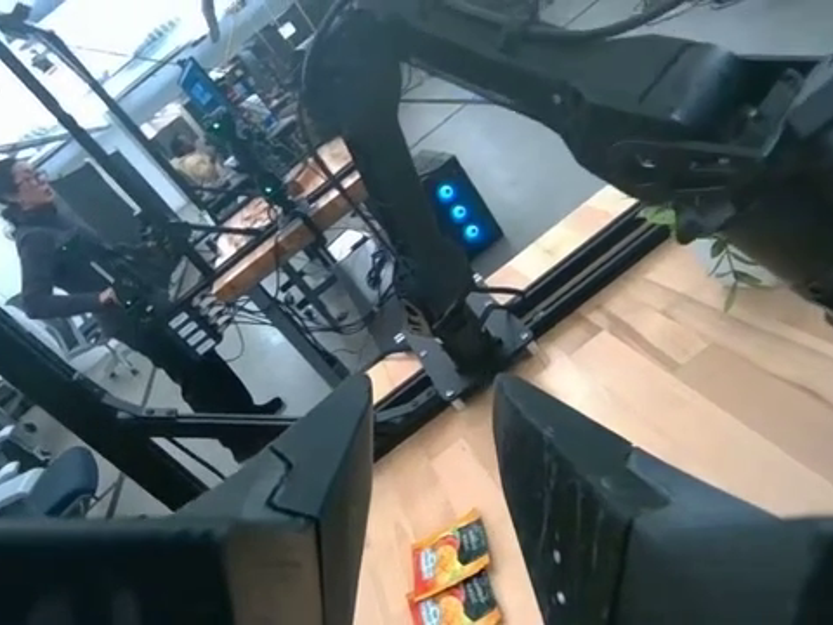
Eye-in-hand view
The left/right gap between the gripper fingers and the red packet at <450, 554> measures 0.043m right.
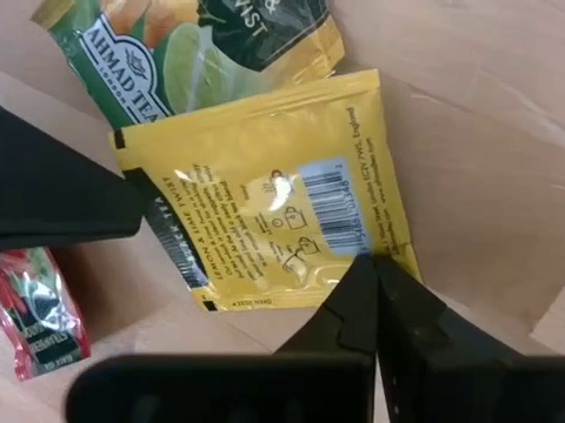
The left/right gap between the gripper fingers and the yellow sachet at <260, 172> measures 0.032m left.
